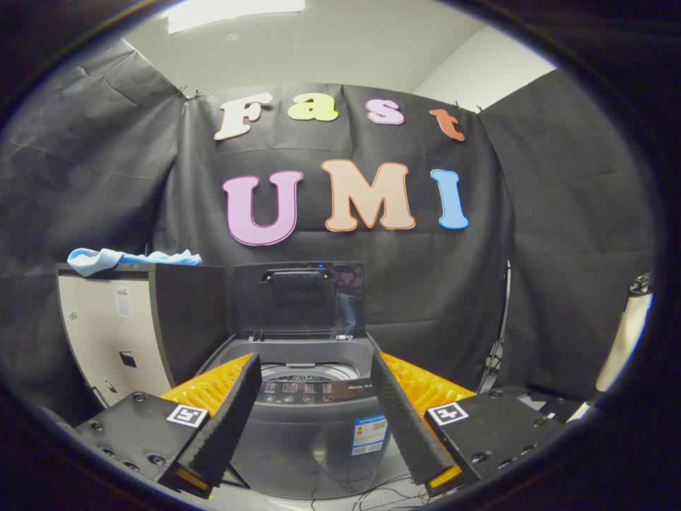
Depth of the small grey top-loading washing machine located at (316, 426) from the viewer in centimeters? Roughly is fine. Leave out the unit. 26
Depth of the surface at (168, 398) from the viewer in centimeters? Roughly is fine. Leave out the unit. 6
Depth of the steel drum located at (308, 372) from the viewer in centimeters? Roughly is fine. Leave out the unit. 50
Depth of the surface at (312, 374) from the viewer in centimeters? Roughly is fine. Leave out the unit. 49
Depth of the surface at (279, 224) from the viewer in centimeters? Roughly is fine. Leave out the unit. 76
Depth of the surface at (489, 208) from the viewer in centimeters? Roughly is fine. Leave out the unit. 84
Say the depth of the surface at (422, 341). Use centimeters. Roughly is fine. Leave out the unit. 78
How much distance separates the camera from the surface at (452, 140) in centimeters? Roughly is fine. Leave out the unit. 87
